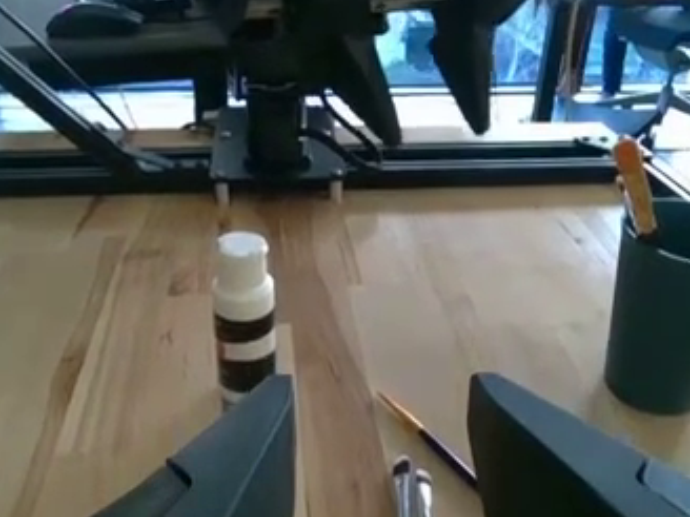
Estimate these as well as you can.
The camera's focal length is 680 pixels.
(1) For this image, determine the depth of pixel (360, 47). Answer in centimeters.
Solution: 34.0 centimeters
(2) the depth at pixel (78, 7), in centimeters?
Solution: 89.7 centimeters
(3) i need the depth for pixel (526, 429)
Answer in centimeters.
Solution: 8.1 centimeters
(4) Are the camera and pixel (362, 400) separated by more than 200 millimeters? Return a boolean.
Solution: true
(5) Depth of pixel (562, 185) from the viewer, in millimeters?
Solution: 695 millimeters
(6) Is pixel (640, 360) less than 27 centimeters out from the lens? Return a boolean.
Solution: false
